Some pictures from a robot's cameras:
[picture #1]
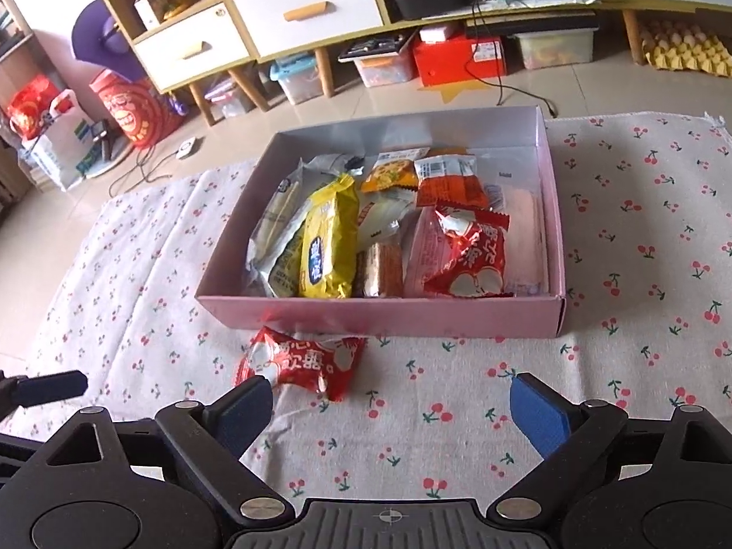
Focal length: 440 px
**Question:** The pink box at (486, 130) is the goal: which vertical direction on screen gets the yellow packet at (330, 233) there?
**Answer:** up

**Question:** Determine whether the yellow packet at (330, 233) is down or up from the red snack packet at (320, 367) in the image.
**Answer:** up

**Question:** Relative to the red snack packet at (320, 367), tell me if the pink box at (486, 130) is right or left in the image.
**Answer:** right

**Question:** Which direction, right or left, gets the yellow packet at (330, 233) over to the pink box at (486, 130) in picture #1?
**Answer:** right

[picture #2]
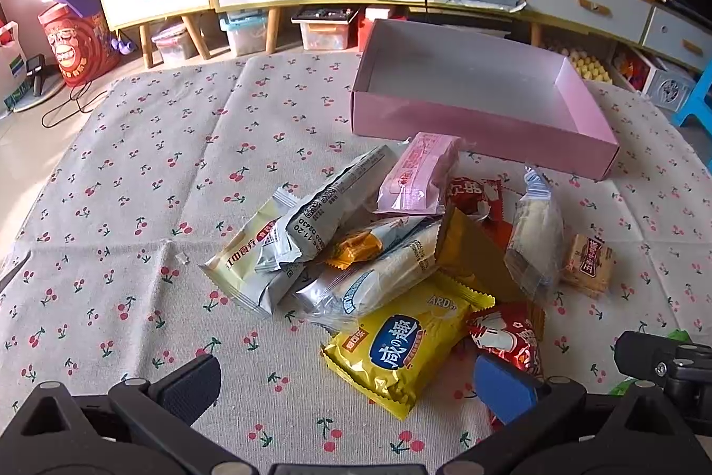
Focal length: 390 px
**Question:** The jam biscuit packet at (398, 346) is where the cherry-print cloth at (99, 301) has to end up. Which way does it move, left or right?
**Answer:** right

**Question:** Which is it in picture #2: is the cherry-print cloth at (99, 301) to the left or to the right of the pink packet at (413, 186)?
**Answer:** left

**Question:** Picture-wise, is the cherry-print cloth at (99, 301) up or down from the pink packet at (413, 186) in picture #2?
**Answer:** down

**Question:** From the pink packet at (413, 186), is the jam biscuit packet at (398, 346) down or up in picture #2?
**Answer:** down

